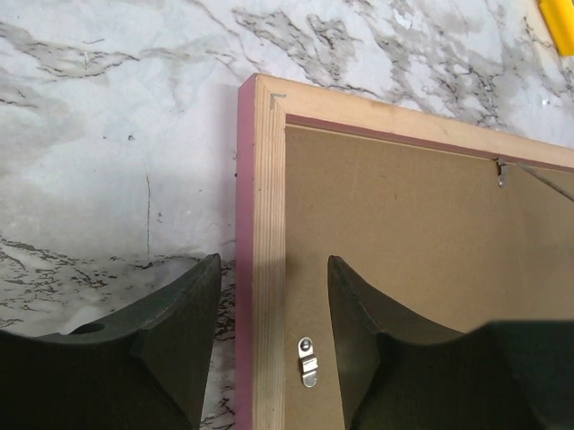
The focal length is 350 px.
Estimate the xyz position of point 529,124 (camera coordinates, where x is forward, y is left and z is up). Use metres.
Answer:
(0.284, -0.196, 0.078)

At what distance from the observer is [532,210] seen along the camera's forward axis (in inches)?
10.46

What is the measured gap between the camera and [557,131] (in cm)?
30.6

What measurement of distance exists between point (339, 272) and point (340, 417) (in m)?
0.099

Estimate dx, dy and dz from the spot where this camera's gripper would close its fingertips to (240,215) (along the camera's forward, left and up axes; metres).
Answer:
(0.005, 0.015, 0.021)

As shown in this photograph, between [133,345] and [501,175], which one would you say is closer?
[133,345]

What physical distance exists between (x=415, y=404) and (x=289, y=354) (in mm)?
113

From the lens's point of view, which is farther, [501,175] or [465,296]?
[501,175]

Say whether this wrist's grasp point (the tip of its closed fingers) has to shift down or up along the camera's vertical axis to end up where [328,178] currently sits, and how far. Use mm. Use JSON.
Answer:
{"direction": "up", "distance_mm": 39}

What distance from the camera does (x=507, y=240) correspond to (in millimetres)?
249

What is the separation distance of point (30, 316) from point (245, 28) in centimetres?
14.9

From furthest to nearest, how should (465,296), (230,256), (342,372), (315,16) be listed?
(465,296)
(315,16)
(230,256)
(342,372)

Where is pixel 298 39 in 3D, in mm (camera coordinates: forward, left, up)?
(178, -4, 91)

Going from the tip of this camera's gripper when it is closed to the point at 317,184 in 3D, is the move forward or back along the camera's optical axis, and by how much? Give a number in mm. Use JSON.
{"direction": "forward", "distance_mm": 20}

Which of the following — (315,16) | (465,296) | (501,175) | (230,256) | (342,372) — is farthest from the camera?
(501,175)

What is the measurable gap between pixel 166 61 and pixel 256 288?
10.2 centimetres

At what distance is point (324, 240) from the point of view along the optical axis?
17.1cm

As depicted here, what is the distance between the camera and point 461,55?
0.242m

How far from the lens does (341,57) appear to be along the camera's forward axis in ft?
0.627

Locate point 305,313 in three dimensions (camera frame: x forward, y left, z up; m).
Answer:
(0.165, -0.007, -0.044)

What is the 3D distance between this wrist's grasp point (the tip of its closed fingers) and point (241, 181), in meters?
0.039

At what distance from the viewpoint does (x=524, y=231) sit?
261 mm

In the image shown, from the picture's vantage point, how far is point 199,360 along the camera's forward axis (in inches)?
4.37

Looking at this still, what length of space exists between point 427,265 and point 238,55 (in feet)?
0.506

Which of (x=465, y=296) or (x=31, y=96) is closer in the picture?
(x=31, y=96)

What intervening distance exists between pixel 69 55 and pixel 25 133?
3.3 centimetres

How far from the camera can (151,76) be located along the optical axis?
0.470 feet
